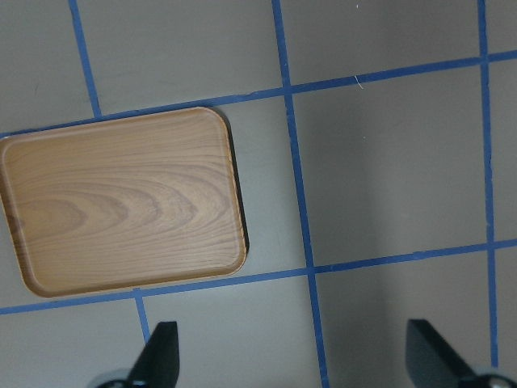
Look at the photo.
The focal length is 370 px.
Looking down the gripper's axis, the fingertips are behind the tray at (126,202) by 0.34 meters.
The TCP, moving up or down in the tool frame to center on the tray, needs to go 0.01 meters up.
With the gripper as reference, the tray sits to the left.
